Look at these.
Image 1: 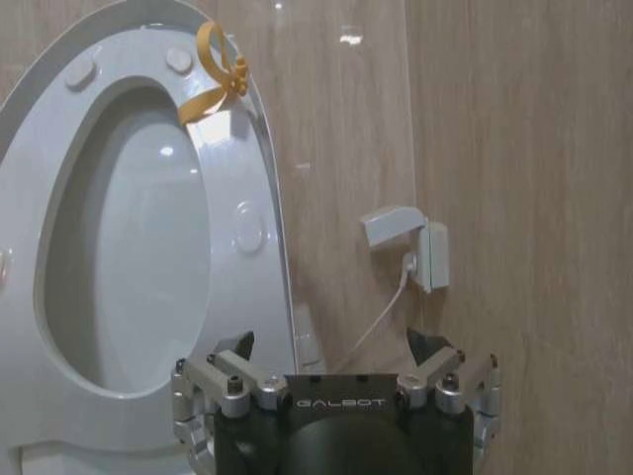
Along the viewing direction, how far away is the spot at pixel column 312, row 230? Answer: about 63.5 cm
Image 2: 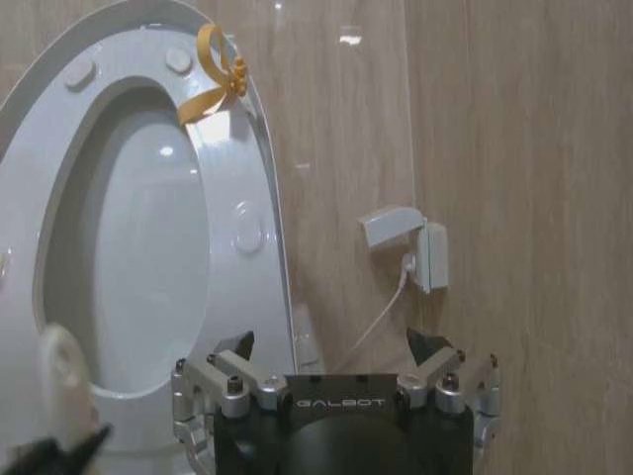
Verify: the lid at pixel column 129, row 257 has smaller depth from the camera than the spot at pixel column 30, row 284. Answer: no
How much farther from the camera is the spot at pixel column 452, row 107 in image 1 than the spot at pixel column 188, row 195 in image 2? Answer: 9.2 cm
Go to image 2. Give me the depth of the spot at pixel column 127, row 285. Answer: about 42.5 cm
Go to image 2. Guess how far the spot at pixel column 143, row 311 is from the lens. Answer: about 42.3 cm
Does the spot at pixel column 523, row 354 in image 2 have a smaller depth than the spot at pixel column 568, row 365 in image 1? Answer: no
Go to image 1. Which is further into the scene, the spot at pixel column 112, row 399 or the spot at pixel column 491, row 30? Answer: the spot at pixel column 491, row 30
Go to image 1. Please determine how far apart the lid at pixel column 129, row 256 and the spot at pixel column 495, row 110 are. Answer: about 50.9 cm
